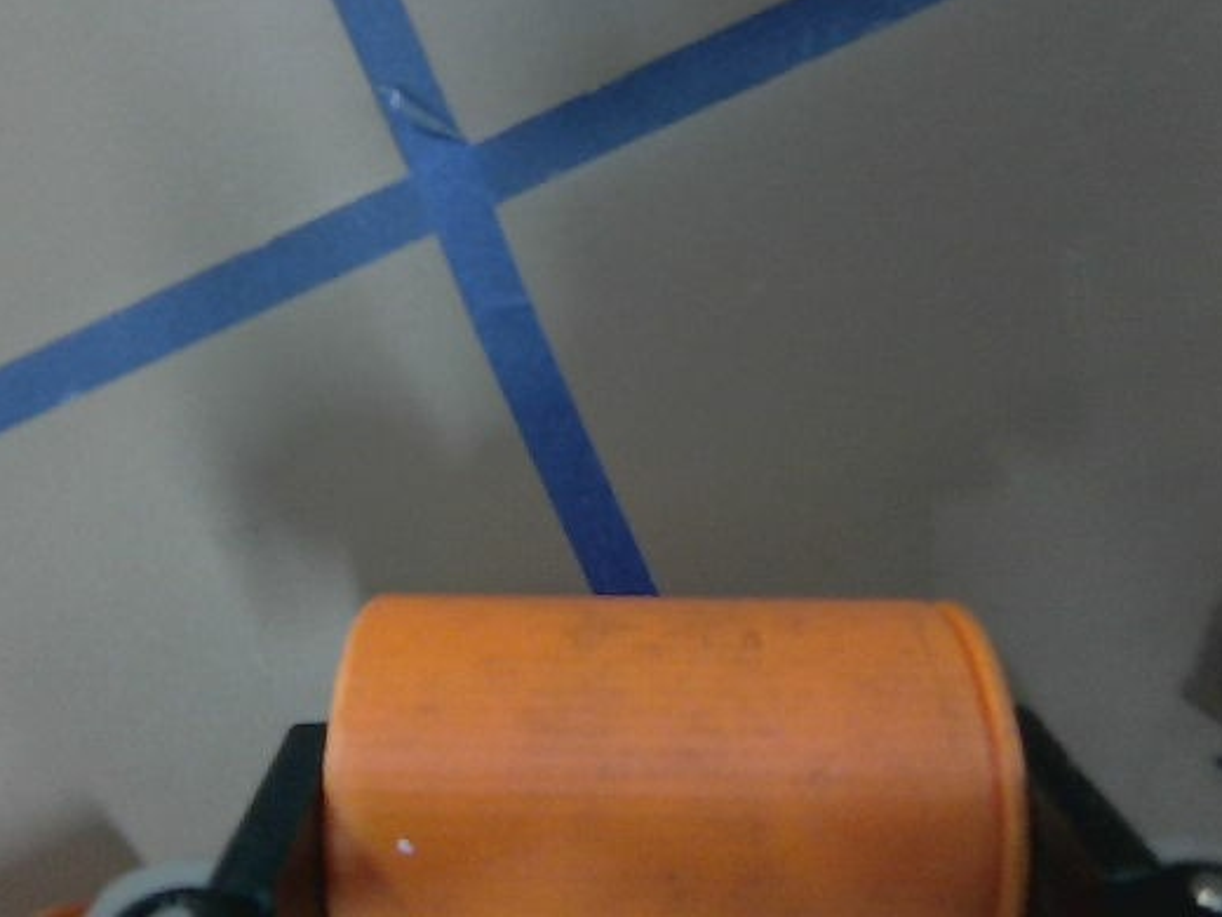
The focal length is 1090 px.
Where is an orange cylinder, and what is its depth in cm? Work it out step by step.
Location: (541, 758)
Opposite edges: (327, 757), (1018, 757)
Size in the image = 1018 - 327 = 691 px
Actual size: about 8.1 cm
Distance = focal length * actual size / size in the image = 1090 * 8.1 / 691 = 12.8 cm
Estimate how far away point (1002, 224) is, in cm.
17.8
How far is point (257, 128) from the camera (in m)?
0.186
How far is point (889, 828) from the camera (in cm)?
12.3
